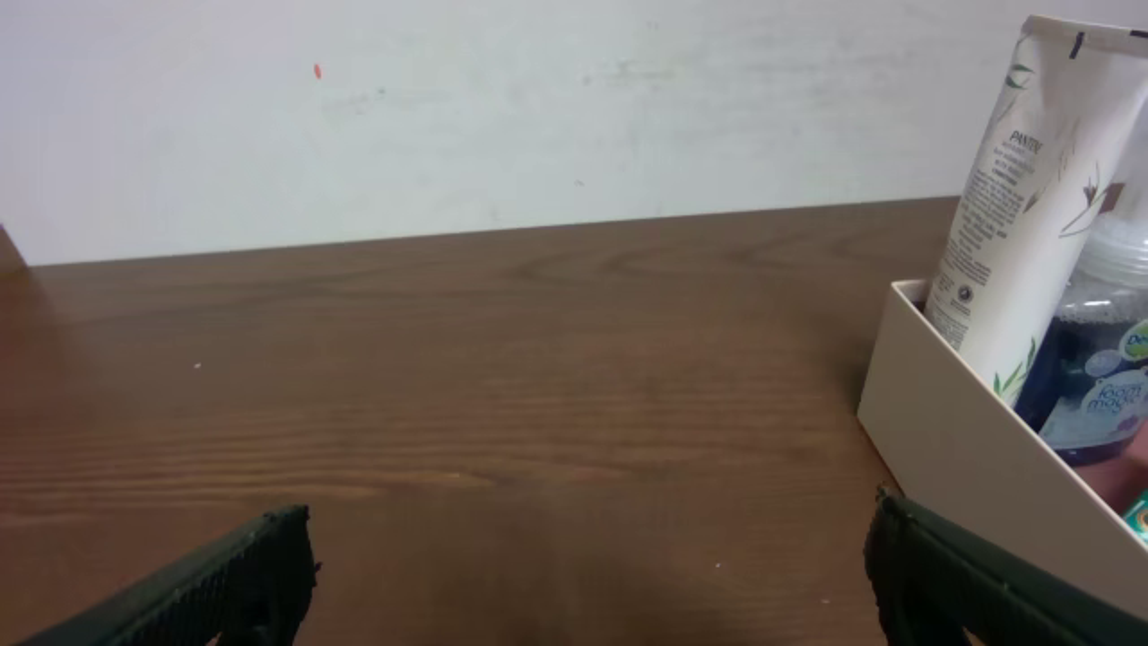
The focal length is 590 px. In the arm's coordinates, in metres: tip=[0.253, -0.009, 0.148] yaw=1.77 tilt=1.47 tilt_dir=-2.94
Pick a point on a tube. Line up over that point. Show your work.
Tube: at (1069, 101)
Spot straight below the gripper: below the image
Gap right in the image ~ 0.178 m
Gap up in the image ~ 0.157 m
Image right, in the arm's axes = (cos(yaw), sin(yaw)) = (cos(1.77), sin(1.77)) = (-0.198, 0.980)
Image up, in the arm's axes = (-sin(yaw), cos(yaw)) = (-0.980, -0.198)
Move = gap right * image right + gap up * image up = 0.178 * (-0.198, 0.980) + 0.157 * (-0.980, -0.198) = (-0.189, 0.143) m
New position = tip + move = (0.253, -0.009) + (-0.189, 0.143) = (0.064, 0.134) m
Distance to move = sqrt((-0.189)**2 + 0.143**2) = 0.237 m
Already lined up (within 0.02 m)? 0.237 >= 0.02, so no
